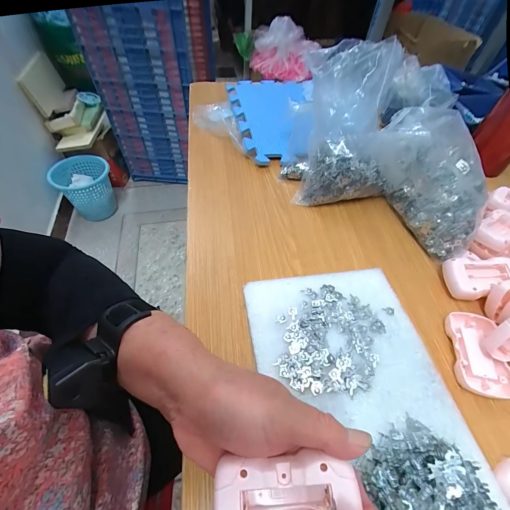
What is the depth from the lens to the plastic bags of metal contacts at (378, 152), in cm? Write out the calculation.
Edge pixels: (439, 67), (439, 260)
Actual size across the view ≈ 27.5 cm
Apparent size = 260 - 67 = 193 px
Focal length ≈ 270 px
Distance = focal length · actual size / apparent size = 270 · 27.5 / 193 = 38.5 cm
